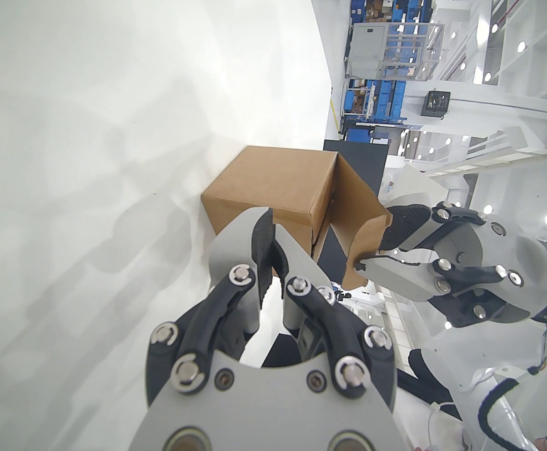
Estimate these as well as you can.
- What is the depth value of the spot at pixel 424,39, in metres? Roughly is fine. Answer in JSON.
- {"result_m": 4.88}
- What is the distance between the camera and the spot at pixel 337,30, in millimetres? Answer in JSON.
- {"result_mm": 3722}
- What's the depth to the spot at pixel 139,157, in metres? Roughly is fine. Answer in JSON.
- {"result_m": 0.11}
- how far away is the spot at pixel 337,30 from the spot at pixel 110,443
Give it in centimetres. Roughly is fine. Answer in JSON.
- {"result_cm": 524}
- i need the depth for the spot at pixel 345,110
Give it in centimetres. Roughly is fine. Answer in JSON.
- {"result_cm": 676}
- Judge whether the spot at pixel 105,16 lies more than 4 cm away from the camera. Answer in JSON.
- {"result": true}
